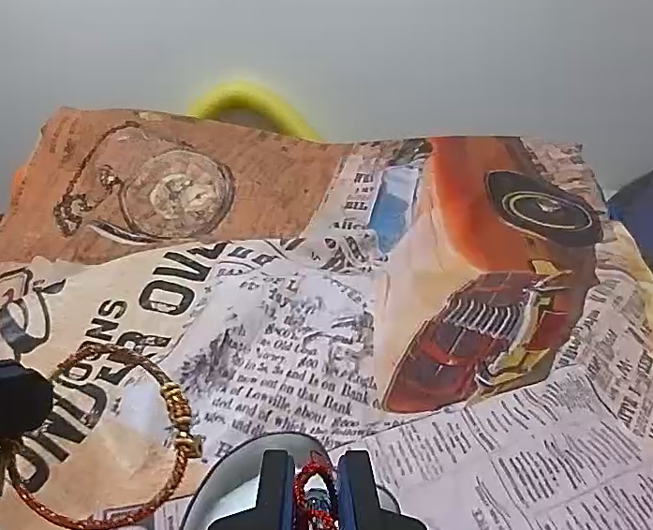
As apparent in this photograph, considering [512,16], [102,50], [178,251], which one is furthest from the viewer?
[102,50]

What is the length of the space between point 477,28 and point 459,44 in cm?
6.1

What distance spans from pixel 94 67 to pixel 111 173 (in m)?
0.949

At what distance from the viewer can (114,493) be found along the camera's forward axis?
28.8cm

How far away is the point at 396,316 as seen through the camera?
0.392 metres

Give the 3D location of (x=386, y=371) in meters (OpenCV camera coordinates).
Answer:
(0.038, 0.066, 0.358)

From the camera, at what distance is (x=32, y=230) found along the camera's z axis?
2.024ft

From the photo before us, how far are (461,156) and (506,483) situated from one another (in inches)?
20.91

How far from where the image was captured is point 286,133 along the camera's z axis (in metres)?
1.426

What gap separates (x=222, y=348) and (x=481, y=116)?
3.991ft

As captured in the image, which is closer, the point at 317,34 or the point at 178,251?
the point at 178,251

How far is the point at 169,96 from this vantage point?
4.724 feet

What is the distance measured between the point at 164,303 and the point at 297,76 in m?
1.110

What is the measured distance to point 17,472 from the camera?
0.265 meters

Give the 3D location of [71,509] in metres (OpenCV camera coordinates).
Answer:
(-0.138, 0.130, 0.270)

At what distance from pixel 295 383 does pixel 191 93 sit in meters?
1.249

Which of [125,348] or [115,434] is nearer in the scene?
[115,434]

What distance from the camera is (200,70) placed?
140.2cm

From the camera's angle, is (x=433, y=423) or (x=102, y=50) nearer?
(x=433, y=423)

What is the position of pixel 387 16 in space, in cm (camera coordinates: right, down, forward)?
(14.9, -60.2, 130.2)

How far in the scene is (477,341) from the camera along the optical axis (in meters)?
0.385

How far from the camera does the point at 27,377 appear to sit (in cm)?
15.1

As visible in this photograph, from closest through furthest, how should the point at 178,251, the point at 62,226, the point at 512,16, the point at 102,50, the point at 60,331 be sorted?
1. the point at 60,331
2. the point at 178,251
3. the point at 62,226
4. the point at 512,16
5. the point at 102,50
